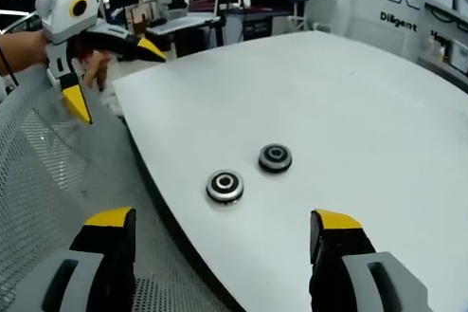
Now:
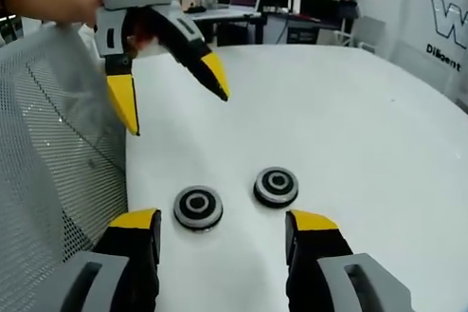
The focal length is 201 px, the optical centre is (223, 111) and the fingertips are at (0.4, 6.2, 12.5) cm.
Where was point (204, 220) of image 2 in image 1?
[232, 193]
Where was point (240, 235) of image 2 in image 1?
[257, 200]
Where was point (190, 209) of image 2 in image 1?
[221, 187]
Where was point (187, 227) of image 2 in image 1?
[219, 201]
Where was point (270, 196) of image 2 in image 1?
[273, 165]
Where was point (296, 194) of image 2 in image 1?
[291, 160]
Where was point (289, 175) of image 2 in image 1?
[283, 148]
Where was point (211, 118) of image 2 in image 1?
[195, 115]
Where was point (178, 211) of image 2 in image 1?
[211, 189]
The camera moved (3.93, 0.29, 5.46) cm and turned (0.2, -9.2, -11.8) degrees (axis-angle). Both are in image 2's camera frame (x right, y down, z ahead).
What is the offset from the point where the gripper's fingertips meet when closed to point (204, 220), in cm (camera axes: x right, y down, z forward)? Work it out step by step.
Same point in image 1: (232, 193)
Lens distortion: large, but it mostly cancels out here
Corrected for the turn = (232, 193) rotated by (-0.2, 9.2, 11.8) degrees = (247, 198)
Disparity in x = 247 - 204 = 43 px
Pixels from centre = 247 - 223 = 24 px
Depth = (focal length × move right - pixels from centre × move ahead) / disparity = (201 × 3.93 - 24 × 5.46) / 43 = (789.93 - 131.04) / 43 = 658.89 / 43 = 15.3 cm
Right of the camera ≈ -1.6 cm
Down from the camera ≈ 9.2 cm
Offset = (right, down, depth) - fingertips = (-1.6, 9.2, 15.3) - (0.4, 6.2, 12.5) = (-2.0, 3.0, 2.8) cm
Is that point where the fingertips would close? no
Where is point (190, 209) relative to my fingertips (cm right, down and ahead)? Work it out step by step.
Same point in image 1: (221, 187)
Lens distortion: large, but it mostly cancels out here
Corrected for the turn = (221, 187) rotated by (-0.2, 9.2, 11.8) degrees = (238, 189)
Disparity in x = 238 - 190 = 48 px
Pixels from centre = 238 - 223 = 15 px
Depth = (focal length × move right - pixels from centre × move ahead) / disparity = (201 × 3.93 - 15 × 5.46) / 48 = (789.93 - 81.9) / 48 = 708.03 / 48 = 14.8 cm
Right of the camera ≈ -2.6 cm
Down from the camera ≈ 7.9 cm
Offset = (right, down, depth) - fingertips = (-2.6, 7.9, 14.8) - (0.4, 6.2, 12.5) = (-3.0, 1.7, 2.3) cm
Is that point where the fingertips would close? no
